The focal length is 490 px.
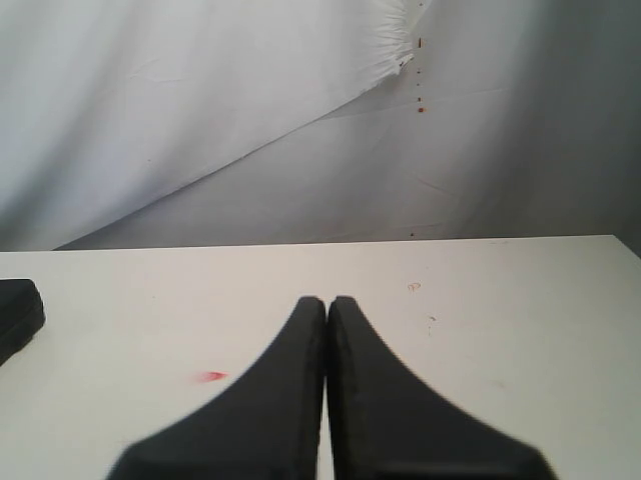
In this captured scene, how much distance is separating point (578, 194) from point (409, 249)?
0.422 metres

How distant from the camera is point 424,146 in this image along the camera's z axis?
879mm

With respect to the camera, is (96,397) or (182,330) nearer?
(96,397)

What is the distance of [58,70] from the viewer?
0.841 m

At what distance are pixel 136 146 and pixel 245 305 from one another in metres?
0.466

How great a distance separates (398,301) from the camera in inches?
21.74

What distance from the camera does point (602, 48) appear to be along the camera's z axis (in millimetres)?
799

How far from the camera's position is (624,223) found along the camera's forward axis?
3.002 ft

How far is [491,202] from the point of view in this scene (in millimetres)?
915

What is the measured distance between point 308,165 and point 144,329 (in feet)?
1.508

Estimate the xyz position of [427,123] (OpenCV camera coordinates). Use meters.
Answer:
(0.188, -0.170, 0.863)

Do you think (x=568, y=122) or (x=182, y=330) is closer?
(x=182, y=330)

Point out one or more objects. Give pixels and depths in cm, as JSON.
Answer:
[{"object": "case", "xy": [17, 313], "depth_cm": 47.8}]

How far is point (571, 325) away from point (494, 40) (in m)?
0.504

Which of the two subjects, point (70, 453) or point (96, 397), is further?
point (96, 397)

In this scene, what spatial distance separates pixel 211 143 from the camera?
0.890 meters

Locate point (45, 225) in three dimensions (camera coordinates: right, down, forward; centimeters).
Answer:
(-52.3, 0.9, 95.1)

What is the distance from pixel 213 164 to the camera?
90.5 cm
